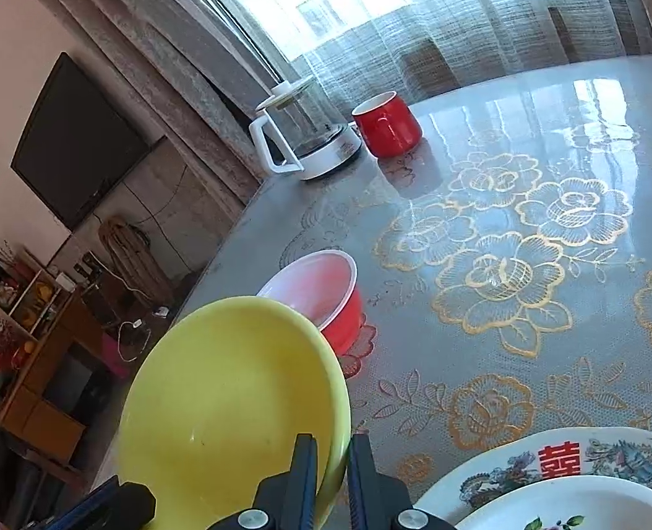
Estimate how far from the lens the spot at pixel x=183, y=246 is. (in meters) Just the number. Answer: 1.759
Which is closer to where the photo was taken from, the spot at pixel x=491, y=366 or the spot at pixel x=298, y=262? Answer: spot at pixel x=491, y=366
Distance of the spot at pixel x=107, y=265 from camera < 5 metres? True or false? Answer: true
